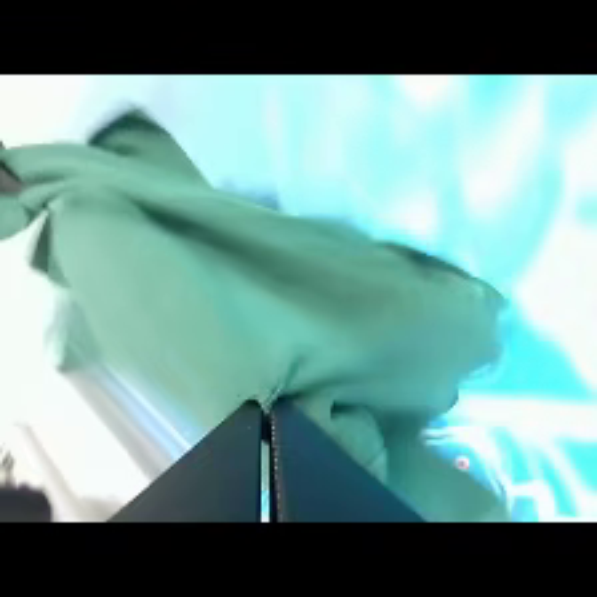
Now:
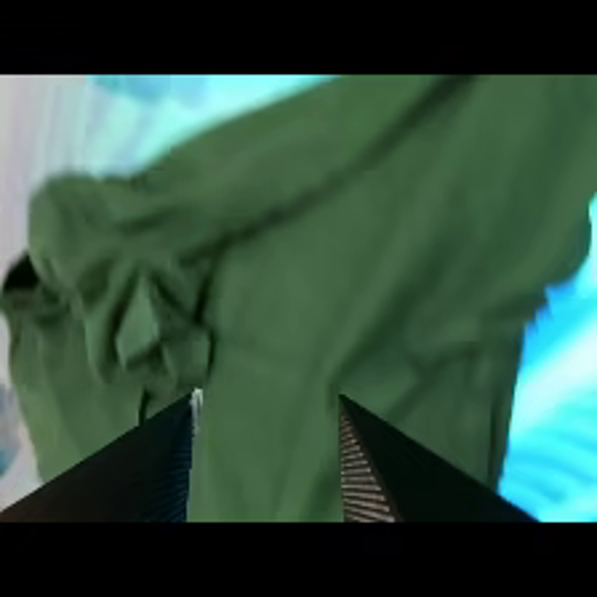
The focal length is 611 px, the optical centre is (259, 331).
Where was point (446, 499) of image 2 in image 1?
on the gripper
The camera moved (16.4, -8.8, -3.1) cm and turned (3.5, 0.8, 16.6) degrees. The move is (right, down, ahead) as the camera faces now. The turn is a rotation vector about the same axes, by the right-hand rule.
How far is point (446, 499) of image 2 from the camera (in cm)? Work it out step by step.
Same point in image 1: it moves with the camera, so can't triangulate
Depth ≈ 14.7 cm
